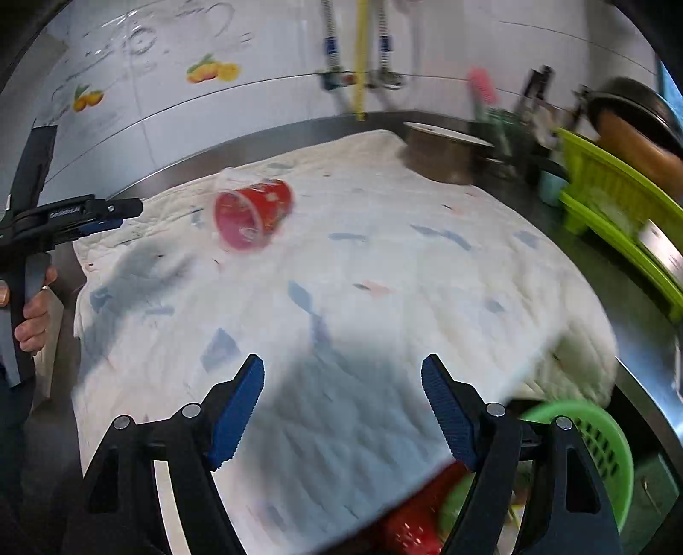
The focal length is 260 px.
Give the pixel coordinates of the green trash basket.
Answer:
(598, 436)

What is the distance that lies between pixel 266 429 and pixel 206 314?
14.3 cm

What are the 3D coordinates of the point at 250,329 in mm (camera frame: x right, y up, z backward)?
(-85, -36, -235)

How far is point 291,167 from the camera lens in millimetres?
484

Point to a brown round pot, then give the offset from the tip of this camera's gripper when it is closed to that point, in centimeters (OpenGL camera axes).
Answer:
(444, 156), offset (19.1, 28.4, -28.4)

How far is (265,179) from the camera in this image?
37.7cm

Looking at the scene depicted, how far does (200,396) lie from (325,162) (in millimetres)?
493

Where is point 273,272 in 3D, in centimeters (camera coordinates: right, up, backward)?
(-7.6, 2.1, -29.0)

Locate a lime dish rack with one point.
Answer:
(619,205)

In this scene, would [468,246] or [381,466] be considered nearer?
[381,466]

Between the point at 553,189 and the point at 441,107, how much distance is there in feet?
1.131

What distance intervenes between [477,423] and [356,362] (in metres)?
0.142

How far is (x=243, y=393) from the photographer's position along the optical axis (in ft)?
0.279

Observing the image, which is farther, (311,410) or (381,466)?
(311,410)

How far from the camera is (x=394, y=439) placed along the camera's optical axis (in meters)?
0.157

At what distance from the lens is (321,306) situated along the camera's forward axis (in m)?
0.248

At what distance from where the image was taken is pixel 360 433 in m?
0.162

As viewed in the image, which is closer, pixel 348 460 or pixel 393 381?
pixel 348 460

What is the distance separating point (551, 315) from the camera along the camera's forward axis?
212 mm

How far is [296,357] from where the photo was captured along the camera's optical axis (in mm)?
211
